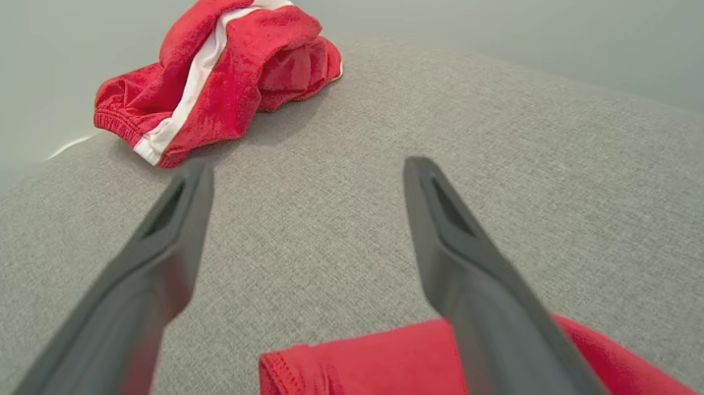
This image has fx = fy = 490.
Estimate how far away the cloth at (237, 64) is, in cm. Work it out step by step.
Actual size ≈ 16.7 cm
Edge pixels: (138, 154), (300, 8)
Size in the image = √((300 - 138)² + (154 - 8)²) = 218 px
Depth = focal length × actual size / size in the image = 490 × 16.7 / 218 = 37.5 cm
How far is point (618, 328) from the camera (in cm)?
20.6
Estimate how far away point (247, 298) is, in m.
0.260
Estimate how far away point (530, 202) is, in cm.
27.4
